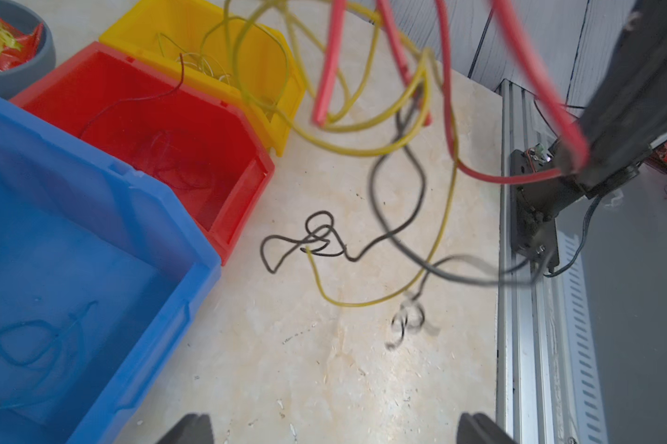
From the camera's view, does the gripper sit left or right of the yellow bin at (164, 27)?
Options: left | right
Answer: right
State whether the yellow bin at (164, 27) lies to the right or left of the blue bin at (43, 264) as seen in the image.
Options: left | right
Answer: right
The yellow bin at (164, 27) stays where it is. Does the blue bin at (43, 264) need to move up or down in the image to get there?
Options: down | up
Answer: up
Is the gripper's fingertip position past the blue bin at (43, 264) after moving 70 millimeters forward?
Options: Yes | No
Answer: No
